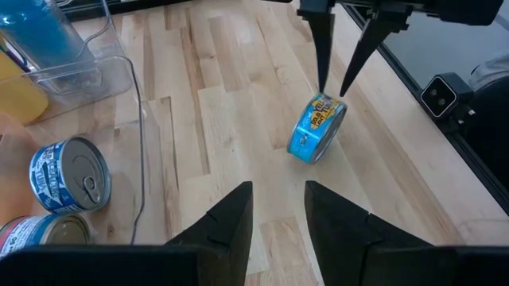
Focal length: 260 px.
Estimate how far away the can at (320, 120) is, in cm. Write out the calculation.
Real size ≈ 7.5 cm
Edge pixels: (299, 157), (333, 99)
Size in pixels = sqrt((333 - 299)^2 + (157 - 99)^2) = 67 px
Depth = focal length * real size / size in pixels = 260 * 7.5 / 67 = 29.1 cm
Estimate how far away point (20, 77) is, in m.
0.336
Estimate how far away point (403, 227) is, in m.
0.287
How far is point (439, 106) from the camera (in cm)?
34.2
